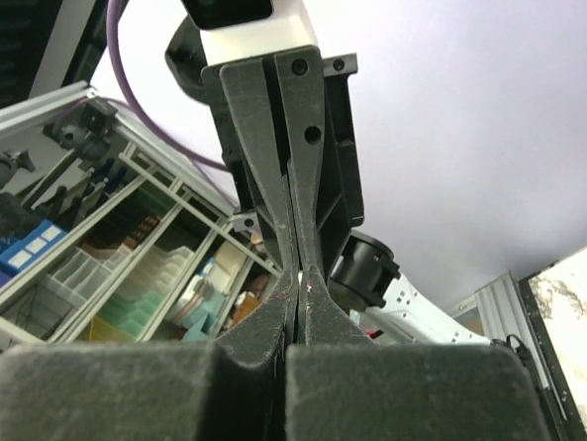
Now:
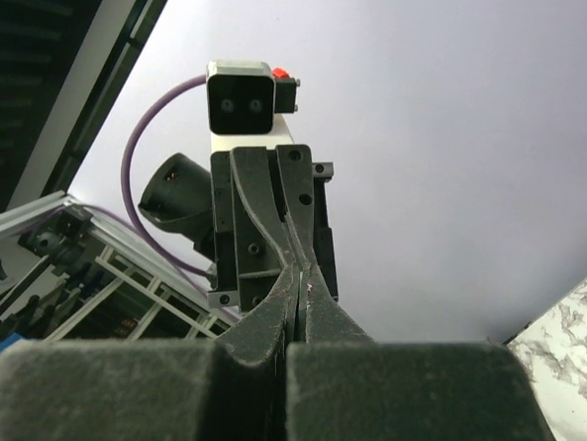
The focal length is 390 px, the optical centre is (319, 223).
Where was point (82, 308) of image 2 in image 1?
[107, 203]
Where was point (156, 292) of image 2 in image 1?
[178, 193]
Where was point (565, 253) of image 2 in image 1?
out of view
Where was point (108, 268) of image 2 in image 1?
[131, 165]
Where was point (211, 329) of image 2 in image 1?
[230, 233]
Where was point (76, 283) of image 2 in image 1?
[101, 178]
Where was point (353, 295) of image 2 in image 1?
[380, 216]
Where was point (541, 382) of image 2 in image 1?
[559, 319]
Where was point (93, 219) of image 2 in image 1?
[118, 115]
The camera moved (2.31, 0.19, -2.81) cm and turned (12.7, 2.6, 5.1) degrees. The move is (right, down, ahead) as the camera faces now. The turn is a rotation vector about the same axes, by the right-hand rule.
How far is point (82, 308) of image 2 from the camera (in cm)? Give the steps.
Match in image 1: (107, 203)
Lens distortion: small
Without the rotation = (107, 203) rotated by (-12.7, -2.6, -5.1) degrees = (82, 311)
Disparity in y = 311 - 308 = 3 px, too small to triangulate
Depth ~ 233.0 cm
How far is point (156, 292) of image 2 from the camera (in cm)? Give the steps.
Match in image 1: (178, 193)
Lens distortion: small
Without the rotation = (178, 193) rotated by (-12.7, -2.6, -5.1) degrees = (158, 294)
Disparity in x = 158 - 156 = 2 px, too small to triangulate
Depth ~ 261.2 cm
